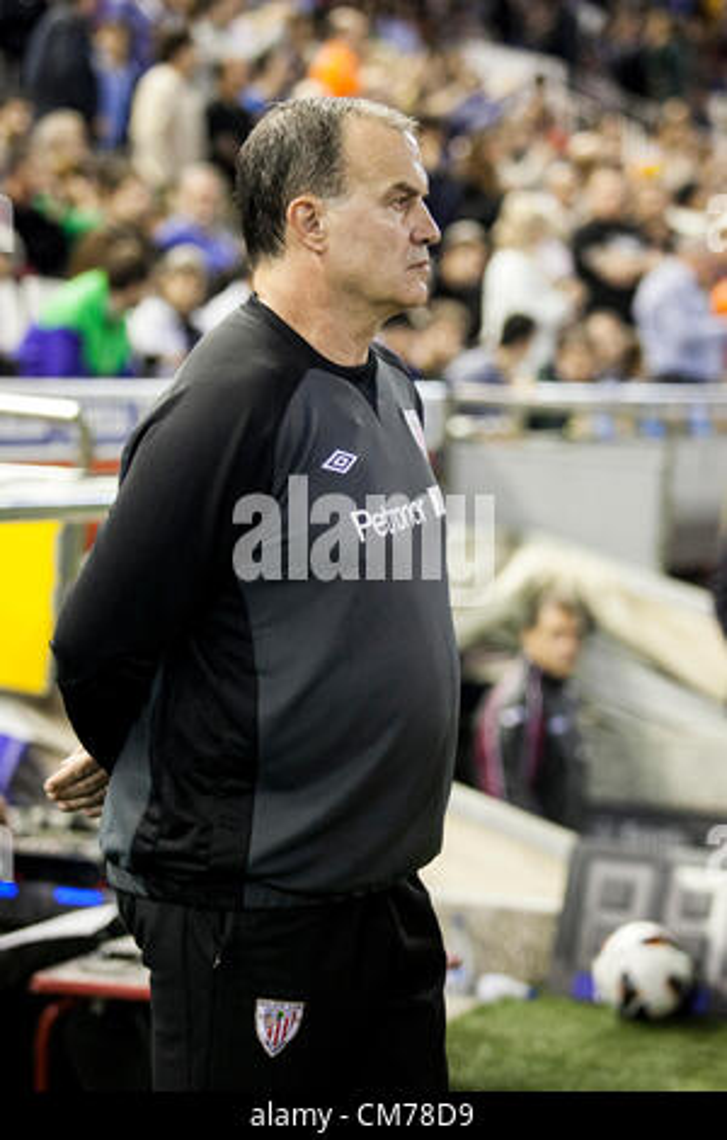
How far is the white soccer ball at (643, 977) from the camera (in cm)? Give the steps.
Endpoints: (591, 970), (694, 970)
Actual size: about 28.5 cm
Apparent size = 694 - 591 = 103 px
Focal length: about 1920 px
Depth = focal length * actual size / apparent size = 1920 * 28.5 / 103 = 531.3 cm
